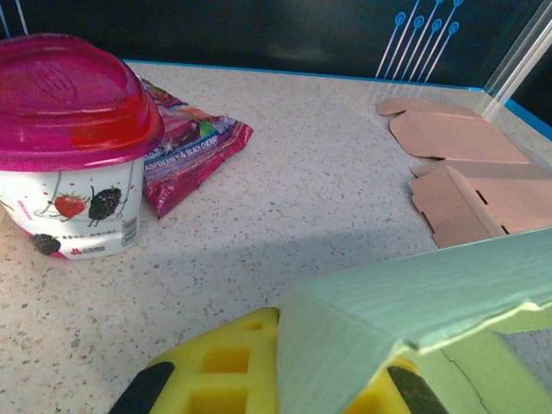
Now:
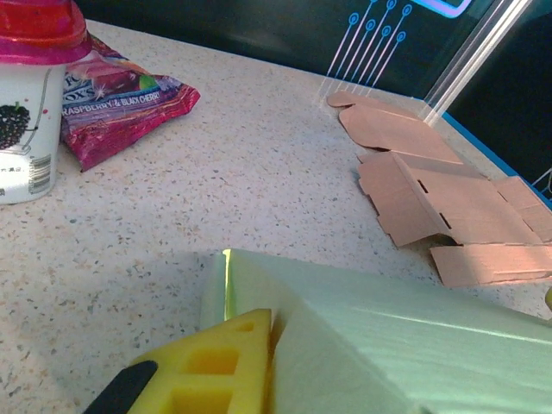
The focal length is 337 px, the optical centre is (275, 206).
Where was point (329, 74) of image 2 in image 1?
[377, 77]
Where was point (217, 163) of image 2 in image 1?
[273, 195]
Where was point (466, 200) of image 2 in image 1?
[532, 207]
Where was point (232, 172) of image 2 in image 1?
[287, 203]
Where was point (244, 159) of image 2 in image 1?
[298, 187]
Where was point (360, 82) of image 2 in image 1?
[411, 79]
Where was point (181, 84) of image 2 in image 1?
[235, 122]
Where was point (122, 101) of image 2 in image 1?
[186, 152]
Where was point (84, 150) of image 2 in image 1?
[159, 201]
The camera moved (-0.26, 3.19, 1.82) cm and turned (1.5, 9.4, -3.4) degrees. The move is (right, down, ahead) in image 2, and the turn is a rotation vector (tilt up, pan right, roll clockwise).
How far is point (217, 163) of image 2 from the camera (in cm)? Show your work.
Match in image 1: (273, 195)
Lens distortion: small
Corrected for the turn = (273, 195) rotated by (-1.5, -9.4, 3.4) degrees = (218, 202)
Disparity in y = 202 - 163 = 39 px
Pixels from centre = 202 - 206 = -4 px
Depth = (focal length × move down - pixels from centre × move ahead) / disparity = (337 × 3.19 - (-4) × 1.82) / 39 = (1075.03 - (-7.28)) / 39 = 1082.31 / 39 = 27.8 cm
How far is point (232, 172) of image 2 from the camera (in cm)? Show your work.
Match in image 1: (287, 203)
Lens distortion: small
Corrected for the turn = (287, 203) rotated by (-1.5, -9.4, 3.4) degrees = (231, 211)
Disparity in y = 211 - 172 = 39 px
Pixels from centre = 211 - 206 = 5 px
Depth = (focal length × move down - pixels from centre × move ahead) / disparity = (337 × 3.19 - 5 × 1.82) / 39 = (1075.03 - 9.1) / 39 = 1065.93 / 39 = 27.3 cm
